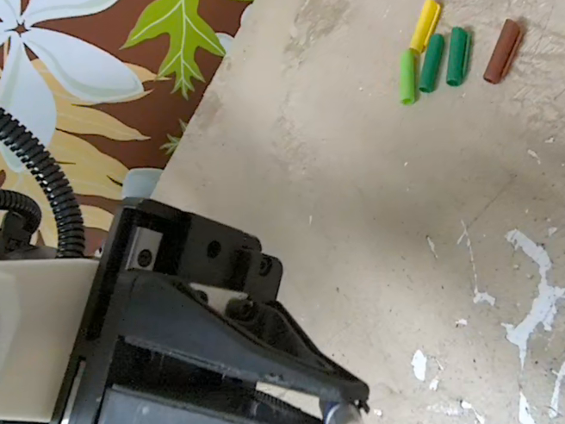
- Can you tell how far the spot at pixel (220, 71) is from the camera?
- Around 70.1 centimeters.
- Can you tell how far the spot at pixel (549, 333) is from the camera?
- Around 30.5 centimeters.
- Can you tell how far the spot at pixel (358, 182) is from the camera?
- Around 46.0 centimeters.
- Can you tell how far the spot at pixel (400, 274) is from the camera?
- Around 40.0 centimeters.
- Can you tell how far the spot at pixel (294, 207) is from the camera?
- Around 51.5 centimeters.
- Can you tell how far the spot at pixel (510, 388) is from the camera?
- Around 31.5 centimeters.
